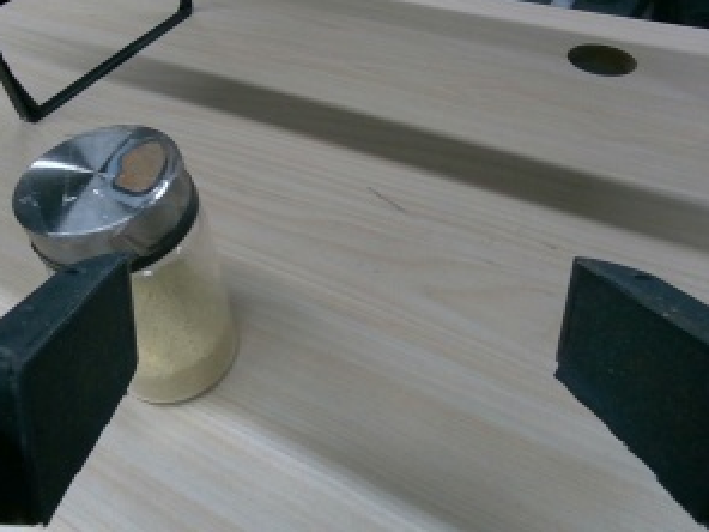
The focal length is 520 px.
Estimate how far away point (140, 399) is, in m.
0.23
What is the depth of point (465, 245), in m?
0.28
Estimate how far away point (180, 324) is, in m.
0.19
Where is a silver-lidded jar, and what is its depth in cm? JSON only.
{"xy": [106, 200], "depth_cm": 15.5}
